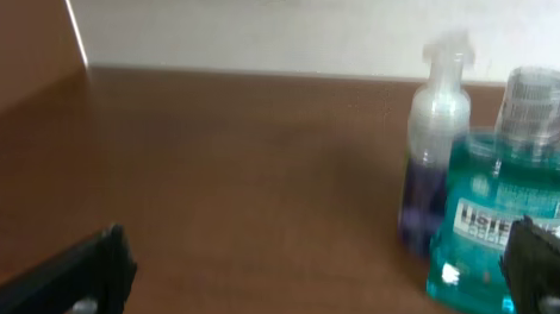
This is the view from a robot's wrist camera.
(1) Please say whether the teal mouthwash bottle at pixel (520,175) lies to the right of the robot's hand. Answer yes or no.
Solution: Yes
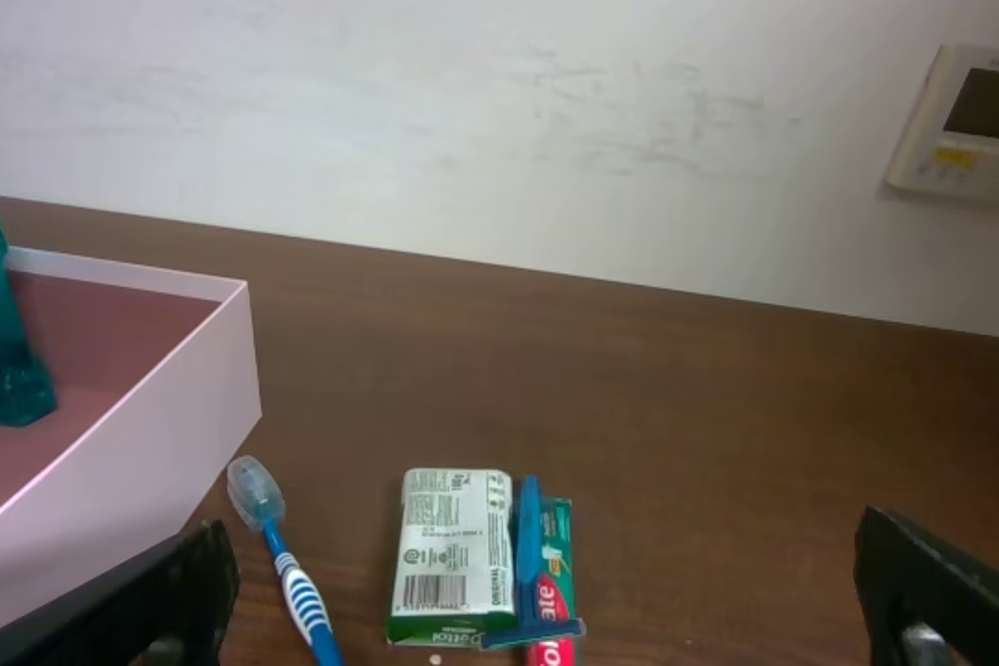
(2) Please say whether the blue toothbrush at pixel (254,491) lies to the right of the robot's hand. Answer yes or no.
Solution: No
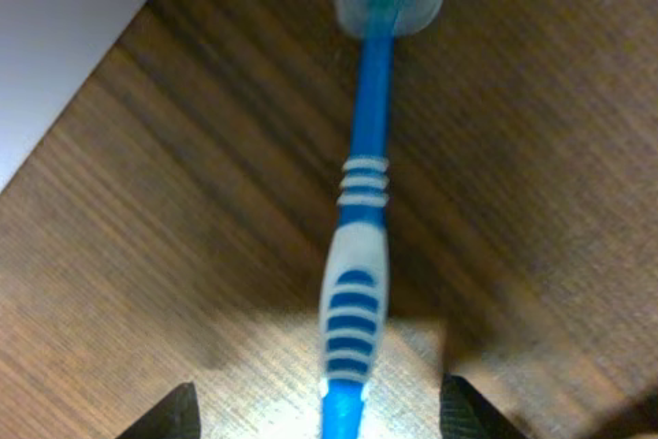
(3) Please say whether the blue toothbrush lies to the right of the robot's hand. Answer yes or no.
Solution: Yes
